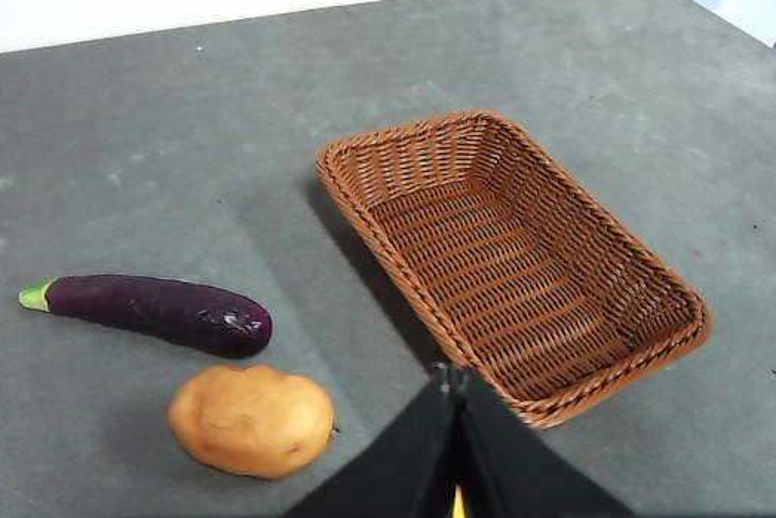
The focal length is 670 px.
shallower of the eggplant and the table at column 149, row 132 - the eggplant
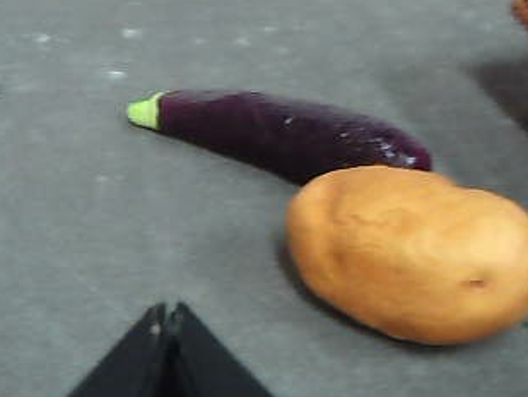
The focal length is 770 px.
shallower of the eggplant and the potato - the potato
